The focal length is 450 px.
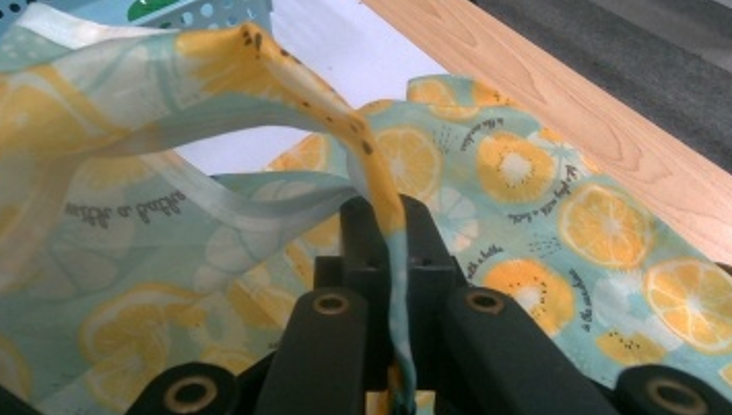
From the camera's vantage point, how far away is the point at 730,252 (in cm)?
28.5

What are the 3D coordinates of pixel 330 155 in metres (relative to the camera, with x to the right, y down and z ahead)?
(-0.023, -0.033, 0.289)

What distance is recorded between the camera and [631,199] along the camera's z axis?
269 millimetres

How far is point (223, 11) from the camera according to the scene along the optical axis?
0.300 meters

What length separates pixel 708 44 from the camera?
1.282 meters

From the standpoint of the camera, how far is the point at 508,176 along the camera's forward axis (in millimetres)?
269

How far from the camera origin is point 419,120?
0.912 ft

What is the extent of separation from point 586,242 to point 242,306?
7.74 inches

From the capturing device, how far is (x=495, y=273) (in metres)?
0.258

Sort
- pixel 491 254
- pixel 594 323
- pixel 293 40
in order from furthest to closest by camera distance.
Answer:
pixel 293 40, pixel 491 254, pixel 594 323

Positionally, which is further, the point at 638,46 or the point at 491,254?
the point at 638,46

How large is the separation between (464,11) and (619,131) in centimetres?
18.1

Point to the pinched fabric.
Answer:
[357, 153]

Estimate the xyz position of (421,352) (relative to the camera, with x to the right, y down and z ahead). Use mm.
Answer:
(10, 25, 80)

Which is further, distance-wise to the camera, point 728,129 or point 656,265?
point 728,129

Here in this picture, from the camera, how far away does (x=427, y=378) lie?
0.263ft

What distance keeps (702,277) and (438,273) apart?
0.780 ft

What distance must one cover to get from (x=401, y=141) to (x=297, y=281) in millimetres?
106
